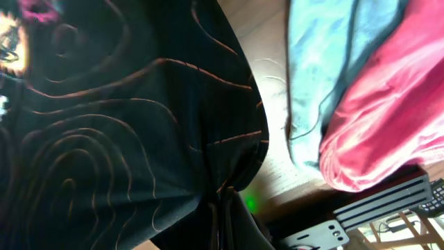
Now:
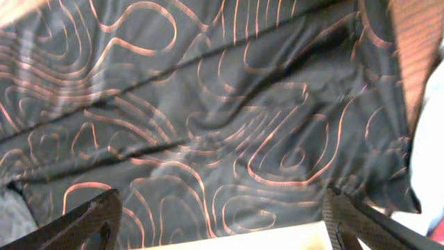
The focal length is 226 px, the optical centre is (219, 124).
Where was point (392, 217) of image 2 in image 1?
[292, 123]
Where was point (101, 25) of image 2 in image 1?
out of view
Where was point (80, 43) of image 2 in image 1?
out of view
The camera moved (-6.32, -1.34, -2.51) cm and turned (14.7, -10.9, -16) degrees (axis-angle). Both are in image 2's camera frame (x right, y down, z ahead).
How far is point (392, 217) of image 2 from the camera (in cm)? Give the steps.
In image 1: (292, 123)
Lens distortion: small
With the camera's turn undone = (292, 123) rotated by (-14.7, 10.9, 16) degrees = (336, 214)
Shift in x = 336 − 392 = -56 px
Pixels from centre = 336 − 219 = 117 px
Depth = (focal length × move right − pixels from centre × move ahead) ÷ shift = (226 × (-6.32) − 117 × (-2.51)) ÷ (-56) = (-1428.32 − (-293.67)) ÷ (-56) = -1134.65 ÷ (-56) = 20.3 cm
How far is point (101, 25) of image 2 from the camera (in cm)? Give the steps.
In image 1: out of view, so can't triangulate
Depth ≈ 20.6 cm
